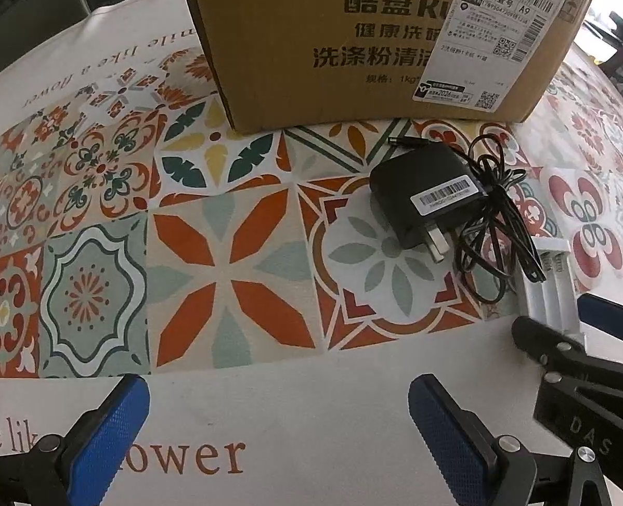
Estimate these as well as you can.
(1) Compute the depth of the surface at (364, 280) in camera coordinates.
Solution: 6.5 inches
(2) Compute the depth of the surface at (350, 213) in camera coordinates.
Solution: 7.1 inches
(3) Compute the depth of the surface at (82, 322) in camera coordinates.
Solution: 6.1 inches
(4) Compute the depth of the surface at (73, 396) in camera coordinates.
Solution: 5.4 inches
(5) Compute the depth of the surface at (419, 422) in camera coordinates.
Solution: 3.9 inches
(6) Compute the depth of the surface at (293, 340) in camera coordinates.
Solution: 6.0 inches
